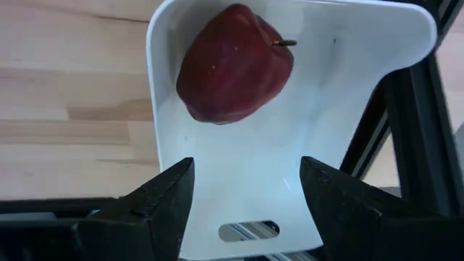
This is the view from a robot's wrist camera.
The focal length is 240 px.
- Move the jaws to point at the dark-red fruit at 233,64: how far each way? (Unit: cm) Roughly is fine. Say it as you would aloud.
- left: one centimetre, up: four centimetres
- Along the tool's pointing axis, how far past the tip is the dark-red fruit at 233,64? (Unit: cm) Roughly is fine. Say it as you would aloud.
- four centimetres
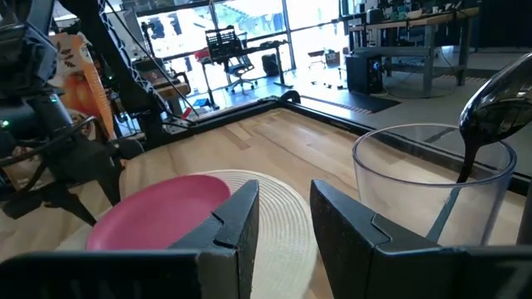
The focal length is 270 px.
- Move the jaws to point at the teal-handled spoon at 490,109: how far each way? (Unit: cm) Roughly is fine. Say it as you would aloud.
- right: thirteen centimetres, up: two centimetres
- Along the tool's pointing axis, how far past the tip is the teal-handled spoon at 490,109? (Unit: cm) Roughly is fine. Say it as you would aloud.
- seven centimetres
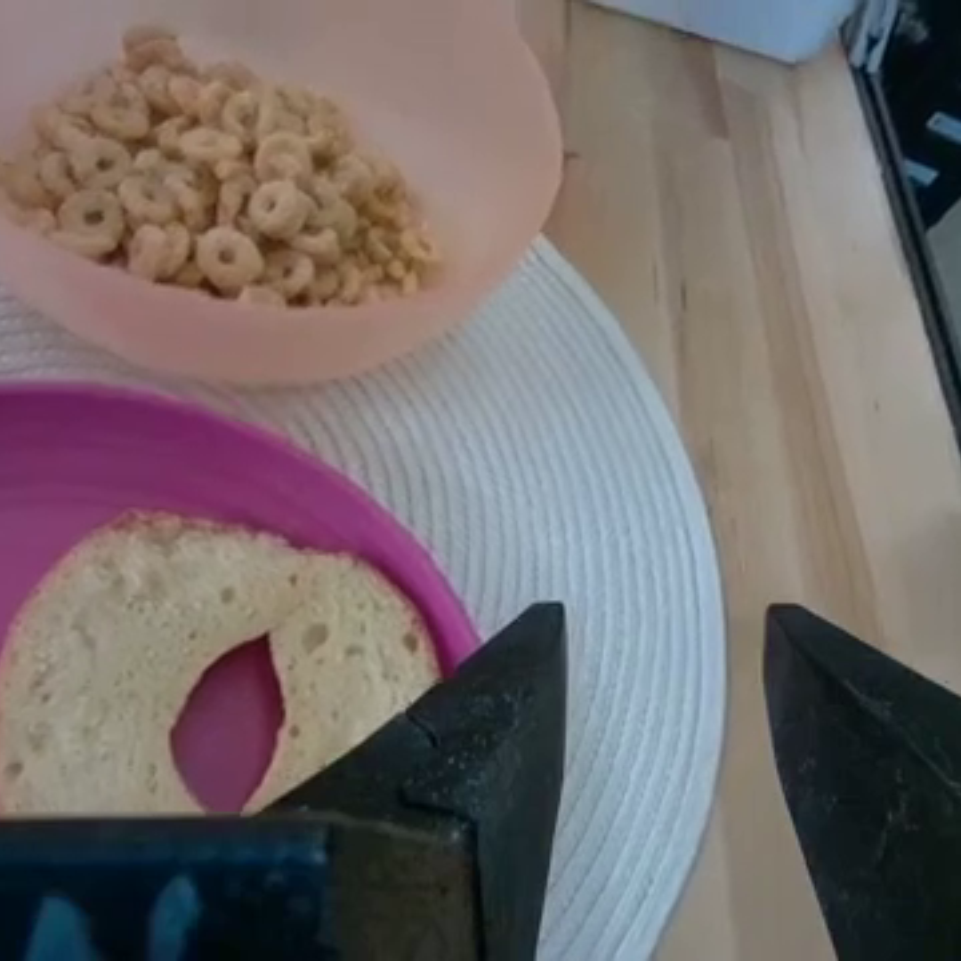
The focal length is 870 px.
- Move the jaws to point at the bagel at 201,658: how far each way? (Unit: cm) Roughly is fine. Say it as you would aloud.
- left: ten centimetres, down: five centimetres
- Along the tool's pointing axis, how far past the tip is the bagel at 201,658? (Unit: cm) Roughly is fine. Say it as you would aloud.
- seven centimetres
